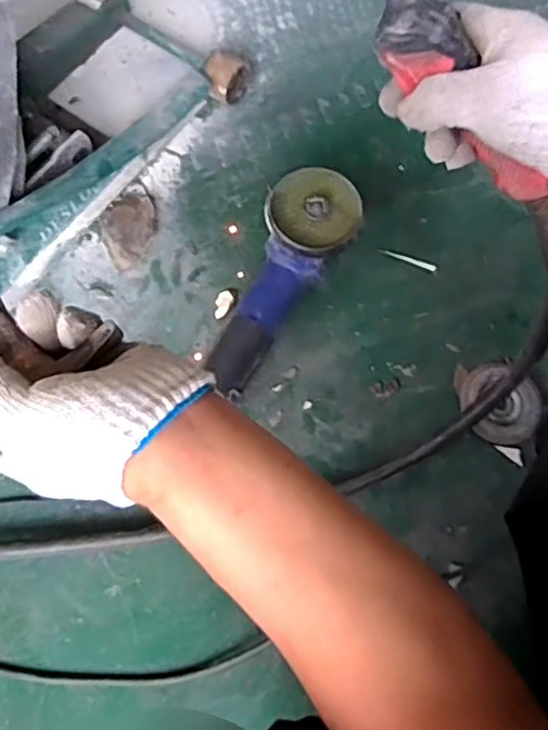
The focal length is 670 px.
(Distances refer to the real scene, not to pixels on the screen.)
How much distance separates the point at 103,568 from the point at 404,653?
1.500 ft

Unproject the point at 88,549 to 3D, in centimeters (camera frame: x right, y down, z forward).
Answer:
(-19.1, 18.9, 72.5)

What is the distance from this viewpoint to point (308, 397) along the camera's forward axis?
2.593 feet

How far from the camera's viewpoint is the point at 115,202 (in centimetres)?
85.7

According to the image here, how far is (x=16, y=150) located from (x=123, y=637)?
508mm

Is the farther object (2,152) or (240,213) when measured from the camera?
(240,213)

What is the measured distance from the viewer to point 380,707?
33.4 centimetres

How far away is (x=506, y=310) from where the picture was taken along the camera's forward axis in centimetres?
80.7

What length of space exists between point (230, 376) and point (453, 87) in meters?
0.435

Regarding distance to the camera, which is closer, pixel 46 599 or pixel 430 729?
pixel 430 729

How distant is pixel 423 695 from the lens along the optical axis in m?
0.334

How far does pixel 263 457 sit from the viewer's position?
1.144ft

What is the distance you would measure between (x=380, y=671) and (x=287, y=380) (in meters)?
0.478

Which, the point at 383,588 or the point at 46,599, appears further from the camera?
the point at 46,599

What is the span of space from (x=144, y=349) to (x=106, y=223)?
51.8cm

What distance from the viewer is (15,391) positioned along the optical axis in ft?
1.116

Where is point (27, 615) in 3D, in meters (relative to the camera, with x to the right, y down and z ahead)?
(-0.253, 0.257, 0.733)

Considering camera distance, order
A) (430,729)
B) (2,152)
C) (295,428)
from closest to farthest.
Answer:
(430,729)
(2,152)
(295,428)

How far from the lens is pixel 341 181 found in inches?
29.73

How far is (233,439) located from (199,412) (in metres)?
0.023

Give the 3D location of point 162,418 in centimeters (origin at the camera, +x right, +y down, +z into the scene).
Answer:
(-5.4, 2.5, 33.5)

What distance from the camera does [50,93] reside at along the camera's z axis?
0.892 metres

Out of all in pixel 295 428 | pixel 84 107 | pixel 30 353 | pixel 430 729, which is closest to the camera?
pixel 430 729
